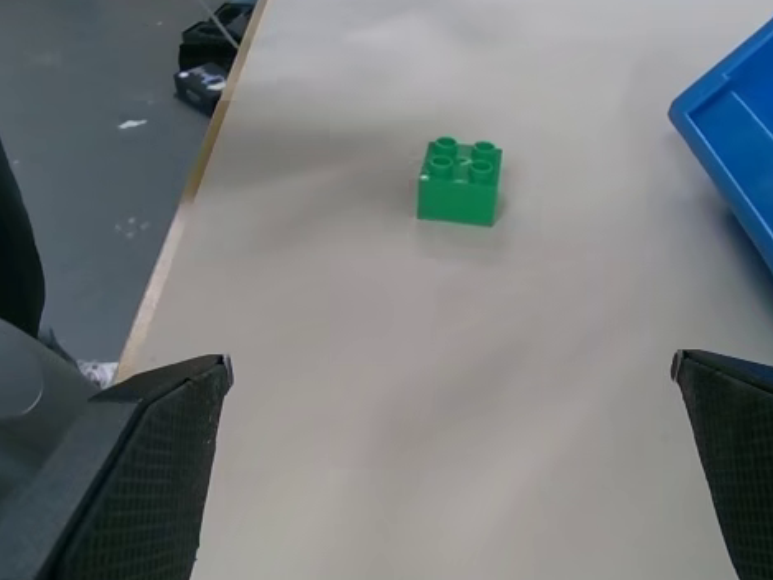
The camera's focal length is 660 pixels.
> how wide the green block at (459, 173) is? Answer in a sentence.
Width-wise, the green block at (459, 173) comes in at 3.0 centimetres.
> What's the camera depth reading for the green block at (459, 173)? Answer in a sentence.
The estimated depth of the green block at (459, 173) from the camera is 25.9 centimetres.
